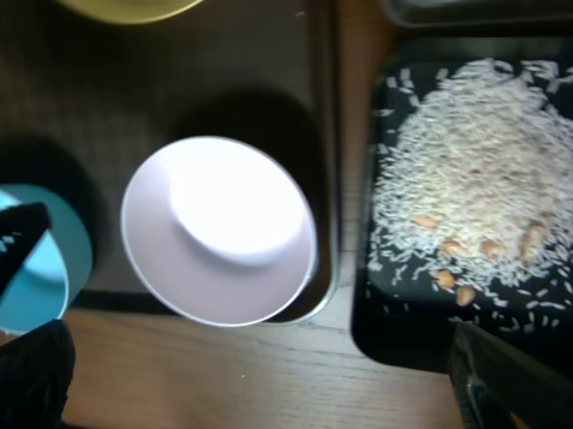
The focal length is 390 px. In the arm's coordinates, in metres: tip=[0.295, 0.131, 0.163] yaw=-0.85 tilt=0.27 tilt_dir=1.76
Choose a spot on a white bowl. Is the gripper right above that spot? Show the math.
White bowl: at (218, 226)
Going straight down, the gripper lands at: (317, 193)
Error right in the picture ≈ -0.068 m
Error up in the picture ≈ -0.027 m
Picture right, in the arm's axes = (cos(yaw), sin(yaw)) = (cos(-0.85), sin(-0.85)) = (0.660, -0.751)
Picture up, in the arm's axes = (-sin(yaw), cos(yaw)) = (0.751, 0.660)
Move = error right · picture right + error up · picture up = -0.068 · (0.660, -0.751) + (-0.027) · (0.751, 0.660) = (-0.065, 0.033) m
Goal = tip + move = (0.295, 0.131) + (-0.065, 0.033) = (0.230, 0.164) m
Distance to move = √((-0.065)² + 0.033²) = 0.073 m
Lined up (within 0.02 m)? 0.073 ≥ 0.02, so no
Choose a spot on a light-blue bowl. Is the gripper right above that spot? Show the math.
Light-blue bowl: at (49, 280)
Going straight down, the gripper lands at: (317, 193)
Error right in the picture ≈ -0.227 m
Error up in the picture ≈ -0.092 m
Picture right, in the arm's axes = (cos(yaw), sin(yaw)) = (cos(-0.85), sin(-0.85)) = (0.660, -0.751)
Picture up, in the arm's axes = (-sin(yaw), cos(yaw)) = (0.751, 0.660)
Move = error right · picture right + error up · picture up = -0.227 · (0.660, -0.751) + (-0.092) · (0.751, 0.660) = (-0.219, 0.110) m
Goal = tip + move = (0.295, 0.131) + (-0.219, 0.110) = (0.076, 0.241) m
Distance to move = √((-0.219)² + 0.110²) = 0.245 m
Lined up (within 0.02 m)? 0.245 ≥ 0.02, so no
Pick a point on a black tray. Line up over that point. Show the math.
Black tray: at (401, 337)
Going straight down, the gripper lands at: (317, 193)
Error right in the picture ≈ 0.061 m
Error up in the picture ≈ -0.093 m
Picture right, in the arm's axes = (cos(yaw), sin(yaw)) = (cos(-0.85), sin(-0.85)) = (0.660, -0.751)
Picture up, in the arm's axes = (-sin(yaw), cos(yaw)) = (0.751, 0.660)
Move = error right · picture right + error up · picture up = 0.061 · (0.660, -0.751) + (-0.093) · (0.751, 0.660) = (-0.030, -0.107) m
Goal = tip + move = (0.295, 0.131) + (-0.030, -0.107) = (0.265, 0.024) m
Distance to move = √((-0.030)² + (-0.107)²) = 0.111 m
Lined up before moving (within 0.02 m)? 0.111 ≥ 0.02, so no
